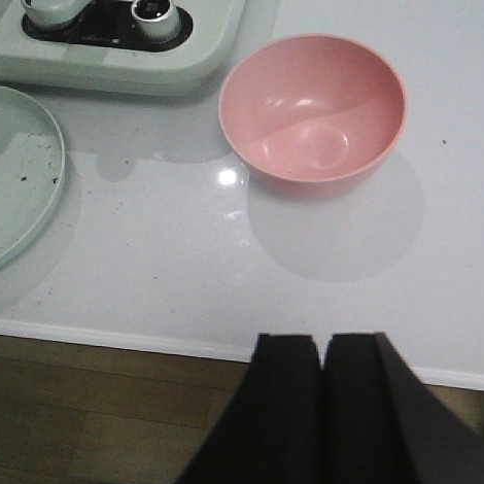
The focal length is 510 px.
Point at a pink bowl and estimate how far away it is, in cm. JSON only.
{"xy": [312, 105], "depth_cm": 40.5}
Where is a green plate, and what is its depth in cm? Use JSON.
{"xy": [24, 136], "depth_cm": 41.6}
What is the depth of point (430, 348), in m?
0.339
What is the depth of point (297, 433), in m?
0.077
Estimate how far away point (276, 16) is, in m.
0.485
